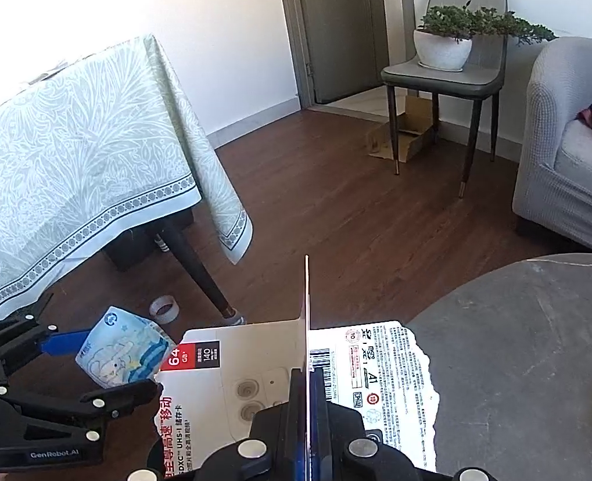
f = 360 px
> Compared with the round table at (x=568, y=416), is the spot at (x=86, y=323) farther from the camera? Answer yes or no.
Yes
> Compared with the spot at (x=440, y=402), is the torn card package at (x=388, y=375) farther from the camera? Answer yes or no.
No
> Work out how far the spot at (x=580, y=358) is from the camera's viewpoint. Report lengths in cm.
Approx. 16.8cm
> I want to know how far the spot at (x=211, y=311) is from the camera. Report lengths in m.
Approx. 0.973m
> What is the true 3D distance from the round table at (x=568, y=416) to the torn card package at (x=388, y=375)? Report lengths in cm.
Approx. 13.2cm
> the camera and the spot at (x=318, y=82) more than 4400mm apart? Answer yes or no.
No
